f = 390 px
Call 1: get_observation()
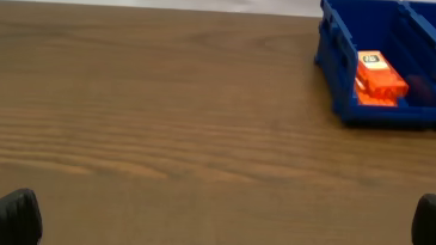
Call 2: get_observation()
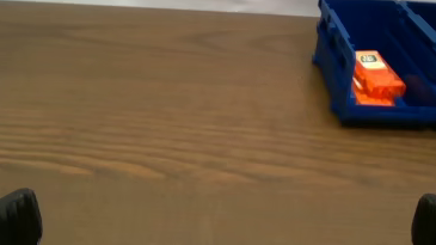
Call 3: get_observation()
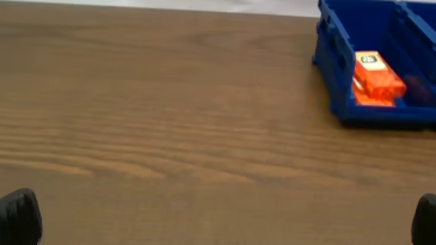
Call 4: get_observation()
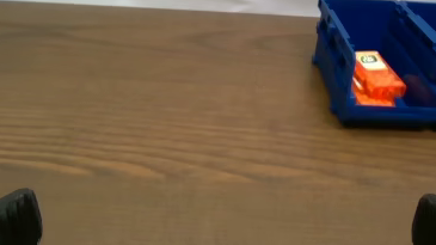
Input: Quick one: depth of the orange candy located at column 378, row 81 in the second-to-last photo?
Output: Looks like 15.1 inches.
